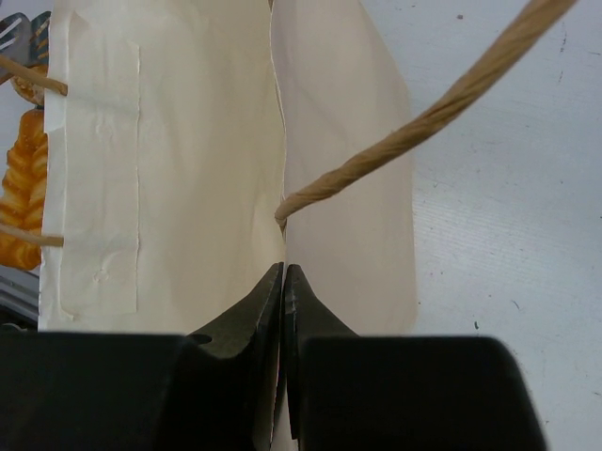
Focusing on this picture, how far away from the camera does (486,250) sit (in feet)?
1.297

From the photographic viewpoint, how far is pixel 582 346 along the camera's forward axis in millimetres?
367

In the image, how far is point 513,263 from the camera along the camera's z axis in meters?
0.388

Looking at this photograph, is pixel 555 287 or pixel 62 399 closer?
pixel 62 399

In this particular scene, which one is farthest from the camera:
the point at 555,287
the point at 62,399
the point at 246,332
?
the point at 555,287

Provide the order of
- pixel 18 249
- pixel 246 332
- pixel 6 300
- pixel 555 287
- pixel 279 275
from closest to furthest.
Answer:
1. pixel 246 332
2. pixel 279 275
3. pixel 555 287
4. pixel 18 249
5. pixel 6 300

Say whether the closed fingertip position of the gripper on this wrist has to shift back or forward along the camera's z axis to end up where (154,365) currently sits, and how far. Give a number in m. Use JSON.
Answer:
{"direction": "back", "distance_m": 0.117}

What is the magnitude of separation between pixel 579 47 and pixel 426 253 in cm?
27.0

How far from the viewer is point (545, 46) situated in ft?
1.295

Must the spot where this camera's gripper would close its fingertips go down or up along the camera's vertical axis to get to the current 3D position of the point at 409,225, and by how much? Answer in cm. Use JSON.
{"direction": "up", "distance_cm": 2.3}

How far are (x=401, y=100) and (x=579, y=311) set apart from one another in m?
0.290

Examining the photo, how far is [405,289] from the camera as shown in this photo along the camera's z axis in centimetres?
40.7

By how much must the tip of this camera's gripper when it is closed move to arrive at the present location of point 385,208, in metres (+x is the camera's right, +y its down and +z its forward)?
(0.098, -0.042, 0.253)

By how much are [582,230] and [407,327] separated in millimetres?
205

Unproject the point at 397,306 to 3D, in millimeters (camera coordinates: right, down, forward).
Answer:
(105, 83, 403)

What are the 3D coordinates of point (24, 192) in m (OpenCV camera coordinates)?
(-0.387, -0.055, 0.510)

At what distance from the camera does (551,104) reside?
38.9cm

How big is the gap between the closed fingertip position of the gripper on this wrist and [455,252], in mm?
309

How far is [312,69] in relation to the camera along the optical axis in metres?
0.364

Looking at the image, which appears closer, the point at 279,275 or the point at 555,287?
the point at 279,275

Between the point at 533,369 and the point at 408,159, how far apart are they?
0.845ft

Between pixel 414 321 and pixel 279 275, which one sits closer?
pixel 279 275

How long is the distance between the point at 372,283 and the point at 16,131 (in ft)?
1.951

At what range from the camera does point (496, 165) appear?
39.9 centimetres

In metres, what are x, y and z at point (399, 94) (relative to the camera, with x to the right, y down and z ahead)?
(0.111, -0.155, 0.416)

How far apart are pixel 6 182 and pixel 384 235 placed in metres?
0.523

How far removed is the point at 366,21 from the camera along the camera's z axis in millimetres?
428
